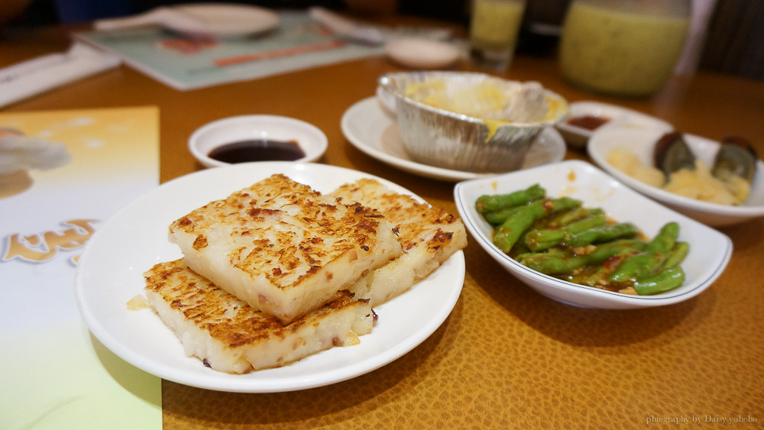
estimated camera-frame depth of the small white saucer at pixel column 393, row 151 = 0.37 m.
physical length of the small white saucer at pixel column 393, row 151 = 0.16 m.
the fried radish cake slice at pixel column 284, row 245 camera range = 0.21 m.
